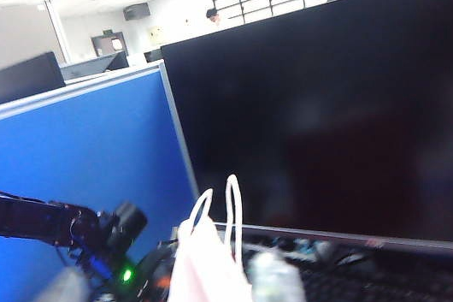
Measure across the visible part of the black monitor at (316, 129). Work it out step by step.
Real size ≈ 35.9 cm
Opposite edges: (316, 6), (316, 237)
Size in the image = 237 - 6 = 231 px
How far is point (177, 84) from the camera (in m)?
0.70
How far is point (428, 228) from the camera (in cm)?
53.0
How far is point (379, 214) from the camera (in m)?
0.56
